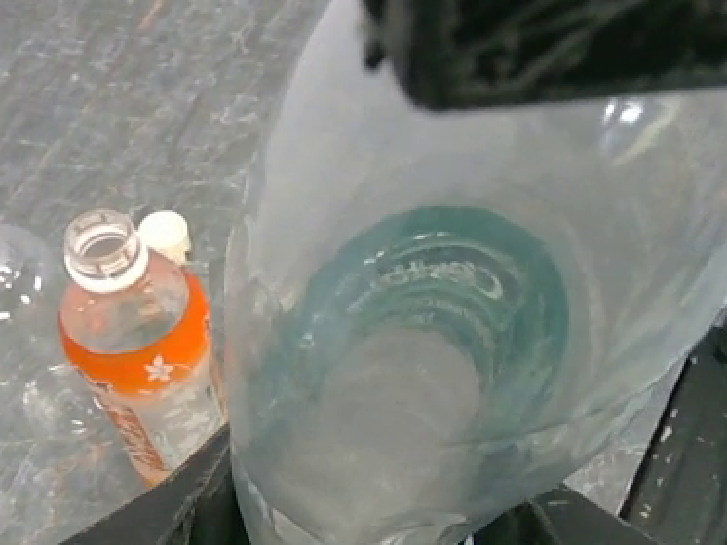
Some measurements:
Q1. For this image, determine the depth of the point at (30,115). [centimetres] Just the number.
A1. 63.8

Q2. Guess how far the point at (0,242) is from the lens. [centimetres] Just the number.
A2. 36.8

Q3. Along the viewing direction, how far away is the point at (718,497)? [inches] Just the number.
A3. 18.1

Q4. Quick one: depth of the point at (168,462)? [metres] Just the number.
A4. 0.396

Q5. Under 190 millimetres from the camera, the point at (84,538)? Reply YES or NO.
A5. YES

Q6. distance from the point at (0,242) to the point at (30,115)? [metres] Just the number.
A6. 0.308

